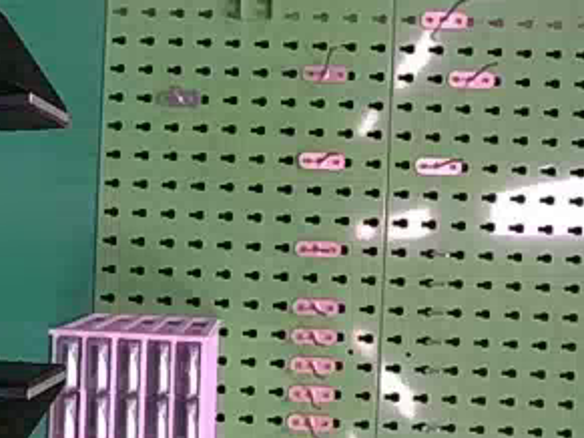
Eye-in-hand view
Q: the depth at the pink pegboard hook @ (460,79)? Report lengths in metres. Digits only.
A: 0.733
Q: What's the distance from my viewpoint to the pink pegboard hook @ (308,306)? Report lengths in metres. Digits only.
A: 0.741
